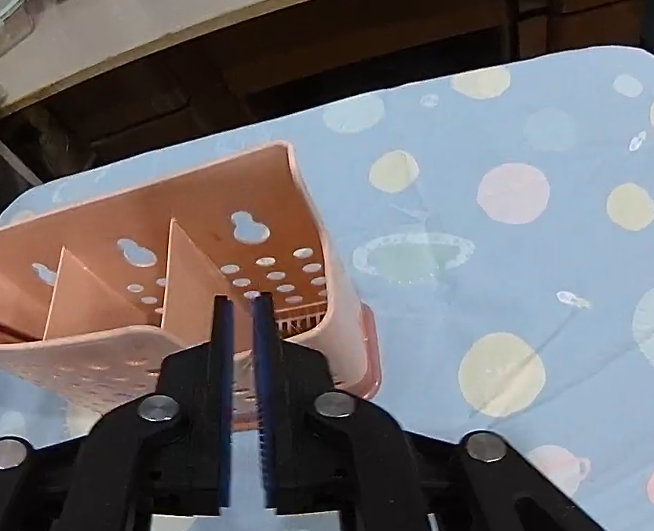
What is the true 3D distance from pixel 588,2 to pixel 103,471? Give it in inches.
30.6 in
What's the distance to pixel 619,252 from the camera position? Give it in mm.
255 mm
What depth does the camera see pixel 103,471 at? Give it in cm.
6.1 cm
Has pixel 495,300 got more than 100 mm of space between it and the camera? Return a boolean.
true
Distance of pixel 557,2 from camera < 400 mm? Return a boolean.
false
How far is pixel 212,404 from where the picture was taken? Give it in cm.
8.3 cm
